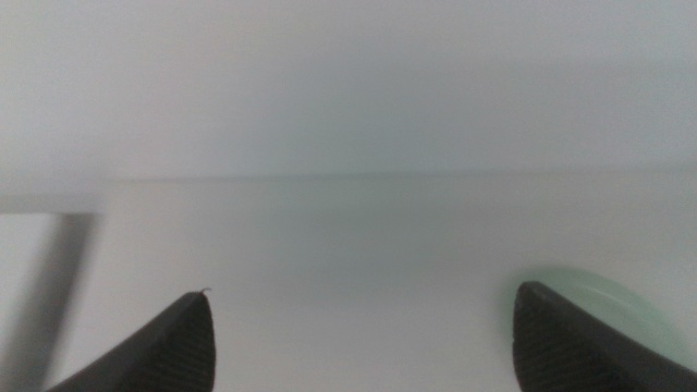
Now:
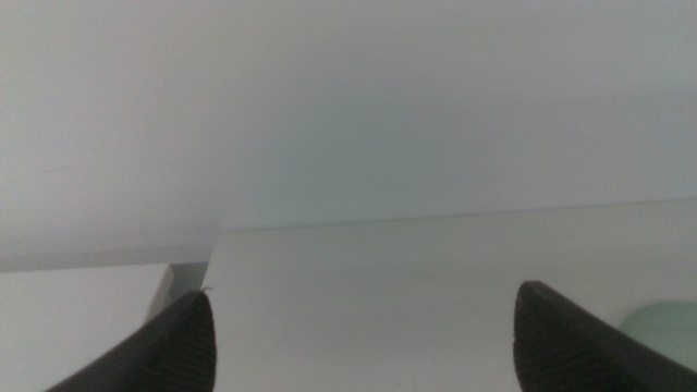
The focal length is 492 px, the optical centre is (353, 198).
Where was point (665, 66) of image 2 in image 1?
[571, 40]
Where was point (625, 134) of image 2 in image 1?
[530, 103]
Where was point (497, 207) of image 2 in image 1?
[408, 168]
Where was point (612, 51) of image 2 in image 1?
[524, 21]
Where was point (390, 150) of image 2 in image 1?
[304, 106]
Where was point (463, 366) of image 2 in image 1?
[364, 322]
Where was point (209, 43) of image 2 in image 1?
out of view
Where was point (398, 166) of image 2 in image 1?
[312, 122]
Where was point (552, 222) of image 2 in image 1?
[458, 185]
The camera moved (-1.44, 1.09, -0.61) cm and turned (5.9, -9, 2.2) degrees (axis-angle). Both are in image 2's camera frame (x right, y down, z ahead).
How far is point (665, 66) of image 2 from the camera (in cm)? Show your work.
In image 1: (571, 40)
Lens distortion: small
With the camera's turn undone = (571, 40) rotated by (-5.9, 9, -2.2) degrees = (657, 73)
Disparity in x = 657 - 665 = -8 px, too small to triangulate
Depth by eye ~ 58.3 cm
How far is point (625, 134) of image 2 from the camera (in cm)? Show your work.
In image 1: (530, 103)
Lens distortion: small
With the camera's turn undone = (530, 103) rotated by (-5.9, 9, -2.2) degrees = (616, 141)
Disparity in x = 616 - 625 = -9 px, too small to triangulate
Depth by eye ~ 63.6 cm
